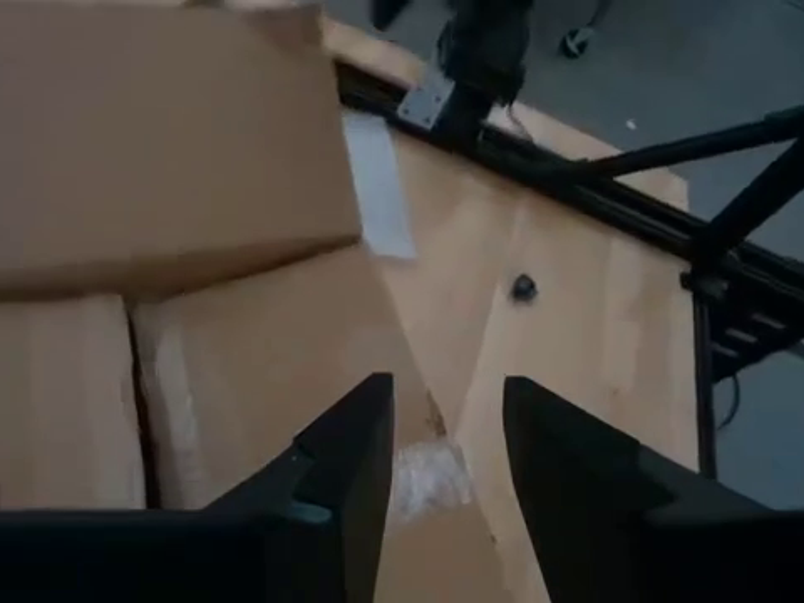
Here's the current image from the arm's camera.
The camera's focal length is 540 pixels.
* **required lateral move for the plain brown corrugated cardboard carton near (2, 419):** Left.
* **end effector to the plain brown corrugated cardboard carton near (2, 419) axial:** 11 cm.
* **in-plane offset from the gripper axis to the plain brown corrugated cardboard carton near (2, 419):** Left: 19 cm, down: 7 cm.
